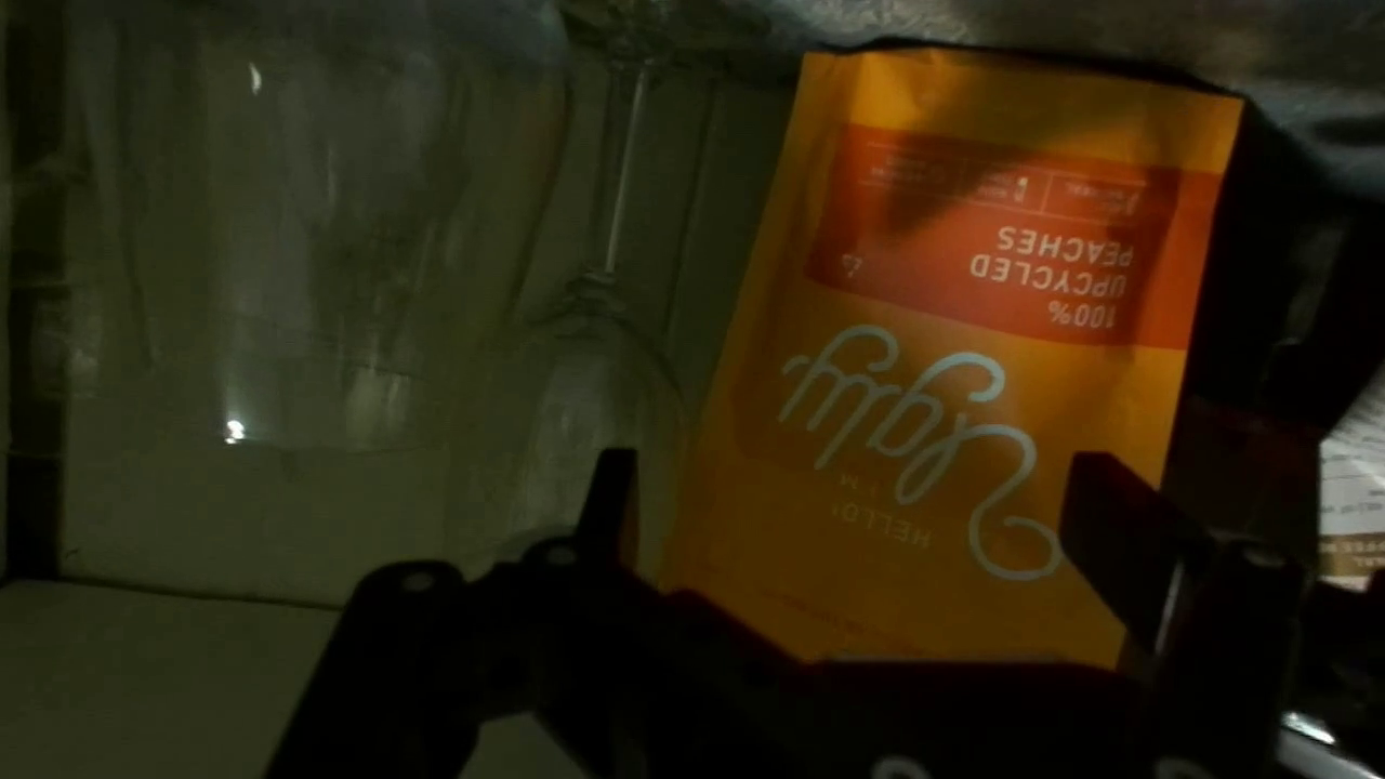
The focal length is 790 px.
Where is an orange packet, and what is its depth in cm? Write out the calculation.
Position in the image: (974, 292)
Opposite edges: (741, 292), (1174, 425)
Size in the image = √((1174 − 741)² + (425 − 292)²) = 453 px
Real size ≈ 12.3 cm
Distance = focal length × real size / size in the image = 790 × 12.3 / 453 = 21.5 cm
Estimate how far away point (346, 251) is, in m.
0.157
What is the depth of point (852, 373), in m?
0.224
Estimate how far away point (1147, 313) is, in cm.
19.6
